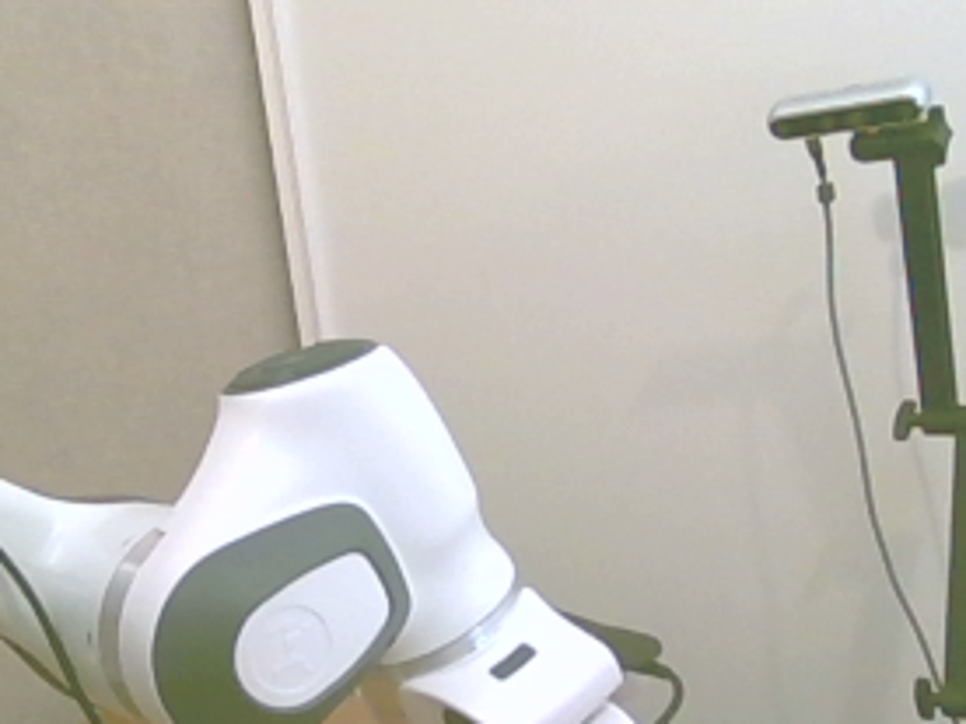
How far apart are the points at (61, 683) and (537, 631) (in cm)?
21.2
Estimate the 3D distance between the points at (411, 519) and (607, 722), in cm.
11.7
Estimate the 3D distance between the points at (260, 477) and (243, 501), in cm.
1.2
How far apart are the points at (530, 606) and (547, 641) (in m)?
0.02
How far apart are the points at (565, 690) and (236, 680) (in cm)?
13.7
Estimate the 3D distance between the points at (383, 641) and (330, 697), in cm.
3.2
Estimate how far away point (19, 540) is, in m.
0.59
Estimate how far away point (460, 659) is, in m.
0.58
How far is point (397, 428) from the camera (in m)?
0.56
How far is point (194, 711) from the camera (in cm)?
51.3
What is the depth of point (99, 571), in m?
0.56
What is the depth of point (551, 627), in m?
0.59
